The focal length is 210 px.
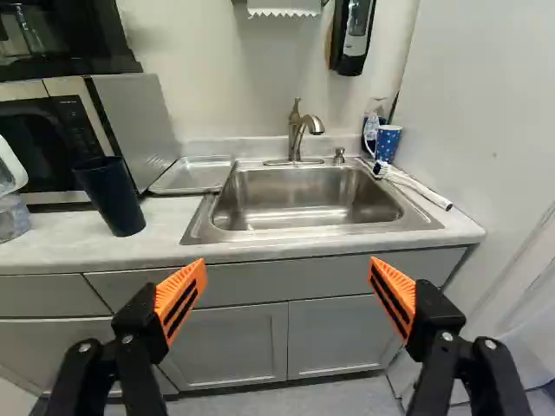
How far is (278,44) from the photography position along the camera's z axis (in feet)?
2.46

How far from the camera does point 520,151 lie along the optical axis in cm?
41.4

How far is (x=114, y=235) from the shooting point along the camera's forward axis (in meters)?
0.49

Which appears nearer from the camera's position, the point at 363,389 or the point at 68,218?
the point at 68,218

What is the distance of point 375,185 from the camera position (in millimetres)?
729

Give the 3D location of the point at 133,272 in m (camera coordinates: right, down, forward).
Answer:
(-0.341, 0.124, 0.457)

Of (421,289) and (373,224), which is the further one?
(373,224)

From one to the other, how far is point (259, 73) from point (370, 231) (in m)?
0.73

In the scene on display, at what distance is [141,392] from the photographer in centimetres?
8.2

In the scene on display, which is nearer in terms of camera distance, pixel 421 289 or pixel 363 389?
pixel 421 289

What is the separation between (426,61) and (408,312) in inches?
34.66

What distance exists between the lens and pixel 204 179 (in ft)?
2.44

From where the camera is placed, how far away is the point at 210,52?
743mm

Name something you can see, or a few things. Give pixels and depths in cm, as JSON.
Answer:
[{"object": "rectangular silver tray", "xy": [192, 173], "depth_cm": 79.4}, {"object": "dark-blue cylindrical cup", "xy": [111, 195], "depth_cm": 43.3}, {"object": "white-dotted blue cup", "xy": [388, 144], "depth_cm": 81.2}]

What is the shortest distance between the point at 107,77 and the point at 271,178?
55.7 centimetres

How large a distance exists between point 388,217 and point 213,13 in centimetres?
89.4

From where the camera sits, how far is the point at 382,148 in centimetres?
82.9

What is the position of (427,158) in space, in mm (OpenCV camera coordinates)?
(472, -198, 688)
